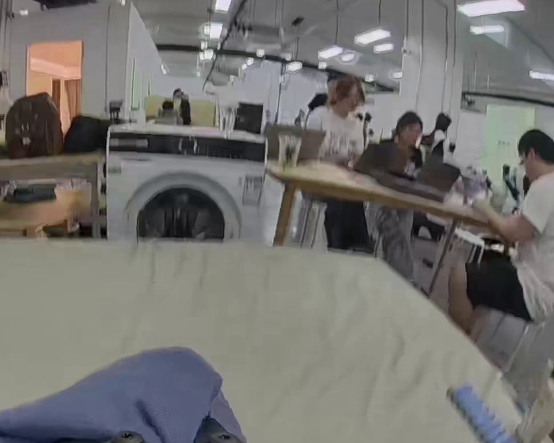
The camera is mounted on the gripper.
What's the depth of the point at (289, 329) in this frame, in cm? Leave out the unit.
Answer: 54.5
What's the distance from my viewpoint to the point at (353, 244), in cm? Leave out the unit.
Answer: 204.7
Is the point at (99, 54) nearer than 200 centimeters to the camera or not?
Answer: no
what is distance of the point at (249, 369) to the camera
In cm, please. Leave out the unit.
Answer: 42.3
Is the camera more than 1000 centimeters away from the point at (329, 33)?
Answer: no
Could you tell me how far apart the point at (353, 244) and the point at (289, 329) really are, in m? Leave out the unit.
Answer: 1.571
